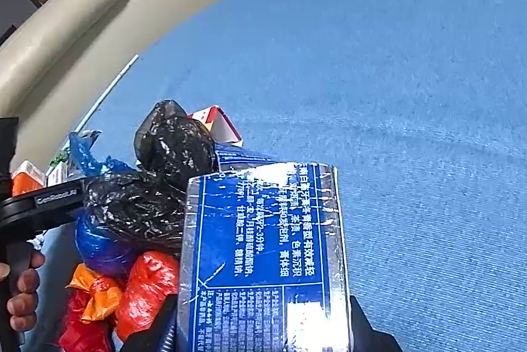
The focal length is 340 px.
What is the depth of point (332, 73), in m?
0.304
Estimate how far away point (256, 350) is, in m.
0.093
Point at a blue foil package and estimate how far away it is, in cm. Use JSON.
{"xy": [265, 331], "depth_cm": 9.5}
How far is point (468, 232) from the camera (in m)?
0.168
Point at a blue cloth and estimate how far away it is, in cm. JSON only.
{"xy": [490, 151], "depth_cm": 18.5}
